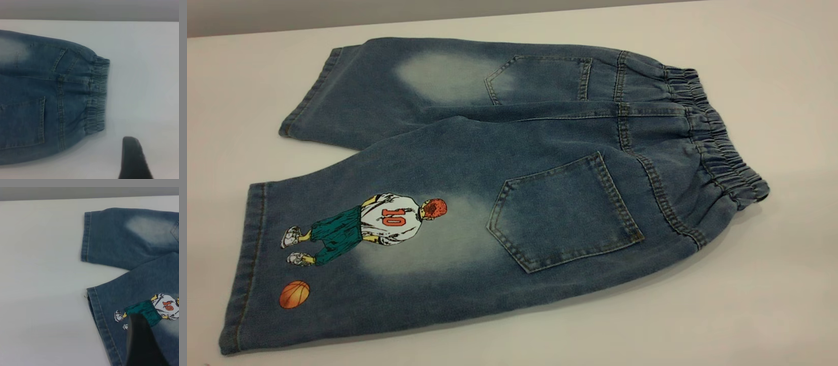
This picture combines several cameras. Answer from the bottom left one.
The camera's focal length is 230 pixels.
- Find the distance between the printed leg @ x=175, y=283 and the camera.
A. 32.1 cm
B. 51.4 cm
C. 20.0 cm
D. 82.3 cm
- B.
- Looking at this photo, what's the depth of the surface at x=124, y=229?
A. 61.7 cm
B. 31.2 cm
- A.
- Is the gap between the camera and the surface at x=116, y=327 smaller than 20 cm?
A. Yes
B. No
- B.
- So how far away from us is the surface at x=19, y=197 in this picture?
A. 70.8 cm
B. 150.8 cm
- A.
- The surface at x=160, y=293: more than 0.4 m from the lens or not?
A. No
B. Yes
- B.
